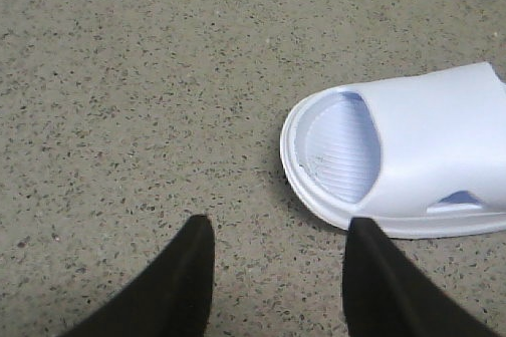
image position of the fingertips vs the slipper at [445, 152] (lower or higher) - lower
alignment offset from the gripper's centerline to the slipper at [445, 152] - 3.3 inches to the right, 1.5 inches down
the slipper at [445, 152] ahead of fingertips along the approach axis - 5.1 inches
